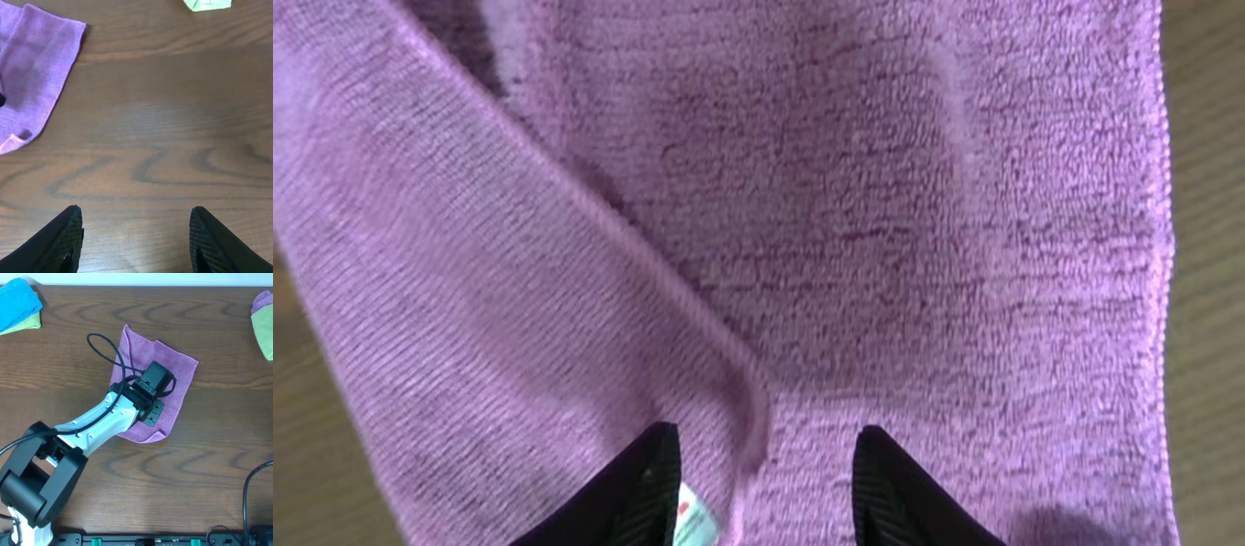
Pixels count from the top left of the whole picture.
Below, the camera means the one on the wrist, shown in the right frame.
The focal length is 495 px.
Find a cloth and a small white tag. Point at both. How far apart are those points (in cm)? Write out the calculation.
Cloth: pixel (911, 228), depth ≈ 11.9 cm
Small white tag: pixel (702, 514), depth ≈ 12.7 cm
Gap across the image ≈ 9.0 cm
Depth gap = 12.7 - 11.9 = 0.8 cm
Total distance = √(gap across the image² + depth gap²) = √(9.0² + 0.8²) = 9.0 cm
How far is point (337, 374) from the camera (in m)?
0.13
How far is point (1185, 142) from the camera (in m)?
0.11
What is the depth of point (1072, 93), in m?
0.11
